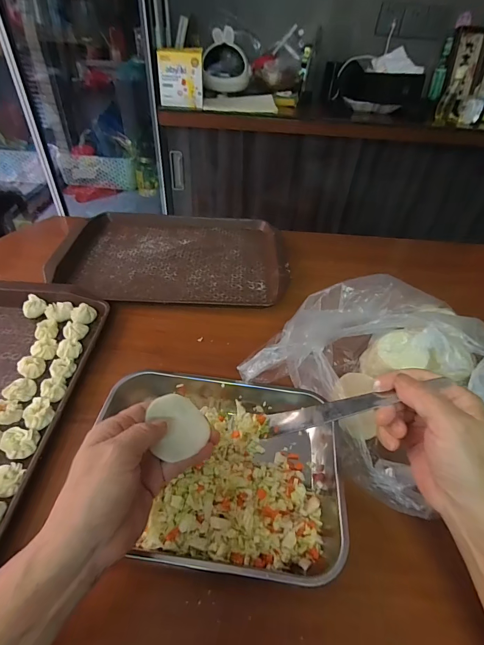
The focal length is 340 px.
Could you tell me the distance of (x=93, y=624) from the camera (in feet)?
0.88

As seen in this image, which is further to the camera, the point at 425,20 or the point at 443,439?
the point at 425,20

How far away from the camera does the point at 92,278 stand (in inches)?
23.20

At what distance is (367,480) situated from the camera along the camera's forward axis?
0.36 meters

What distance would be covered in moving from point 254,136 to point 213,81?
27.0cm

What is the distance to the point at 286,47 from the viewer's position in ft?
4.29

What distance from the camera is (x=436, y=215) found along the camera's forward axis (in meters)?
1.48

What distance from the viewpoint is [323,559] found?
30.2cm

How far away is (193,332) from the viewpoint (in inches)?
20.28

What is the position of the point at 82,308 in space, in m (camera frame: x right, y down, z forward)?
(-0.237, -0.021, 0.502)

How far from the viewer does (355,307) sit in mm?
469

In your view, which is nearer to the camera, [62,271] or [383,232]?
[62,271]

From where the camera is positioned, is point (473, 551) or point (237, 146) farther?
point (237, 146)

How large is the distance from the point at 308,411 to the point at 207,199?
123.3 cm

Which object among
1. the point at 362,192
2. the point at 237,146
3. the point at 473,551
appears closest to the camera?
the point at 473,551

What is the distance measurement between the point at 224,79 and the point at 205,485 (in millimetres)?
1437

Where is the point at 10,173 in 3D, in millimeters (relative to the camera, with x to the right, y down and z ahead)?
(-1131, -729, 1650)

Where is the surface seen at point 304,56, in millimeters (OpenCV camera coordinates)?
(245, -1043, 1323)

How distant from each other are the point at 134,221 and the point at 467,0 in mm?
1571

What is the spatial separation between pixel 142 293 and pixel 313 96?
1.25 metres

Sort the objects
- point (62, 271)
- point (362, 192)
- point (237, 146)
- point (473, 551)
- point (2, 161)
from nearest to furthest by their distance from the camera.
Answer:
1. point (473, 551)
2. point (62, 271)
3. point (237, 146)
4. point (362, 192)
5. point (2, 161)

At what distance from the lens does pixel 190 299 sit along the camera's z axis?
57.1 cm

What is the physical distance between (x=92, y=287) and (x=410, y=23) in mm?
1616
